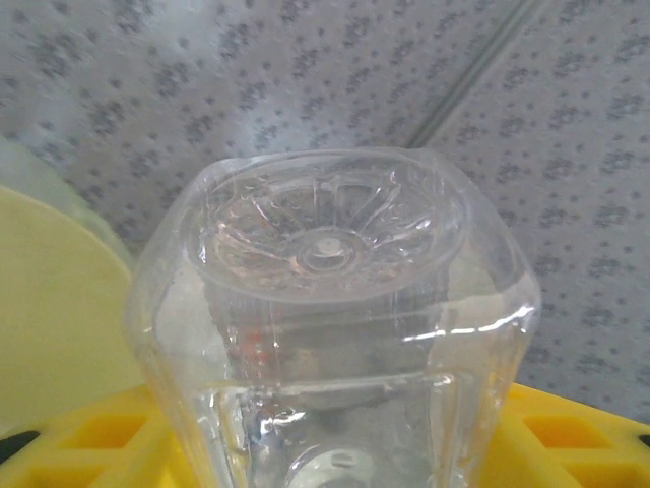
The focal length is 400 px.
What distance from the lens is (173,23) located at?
0.421 m

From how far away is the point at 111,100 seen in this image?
1.469 ft

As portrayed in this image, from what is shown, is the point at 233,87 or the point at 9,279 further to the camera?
the point at 233,87

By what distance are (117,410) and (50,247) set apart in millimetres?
254

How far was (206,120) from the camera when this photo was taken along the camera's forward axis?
54.2cm

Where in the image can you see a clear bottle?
[329, 305]

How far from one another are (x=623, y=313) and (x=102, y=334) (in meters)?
0.748

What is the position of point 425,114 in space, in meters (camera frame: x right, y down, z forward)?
(0.198, -0.271, 0.828)

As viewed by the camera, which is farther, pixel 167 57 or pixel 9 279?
pixel 167 57

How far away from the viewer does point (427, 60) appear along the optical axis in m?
0.695

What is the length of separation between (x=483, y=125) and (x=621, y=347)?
461 millimetres

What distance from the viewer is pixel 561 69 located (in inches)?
26.70

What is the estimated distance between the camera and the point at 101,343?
0.291 metres

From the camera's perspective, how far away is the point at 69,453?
0.058 meters

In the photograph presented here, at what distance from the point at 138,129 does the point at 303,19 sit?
25.0 centimetres

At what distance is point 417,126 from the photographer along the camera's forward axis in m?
0.847

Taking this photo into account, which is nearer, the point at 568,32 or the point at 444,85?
the point at 568,32

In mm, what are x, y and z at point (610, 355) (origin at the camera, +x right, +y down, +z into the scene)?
(477, 188, 669)
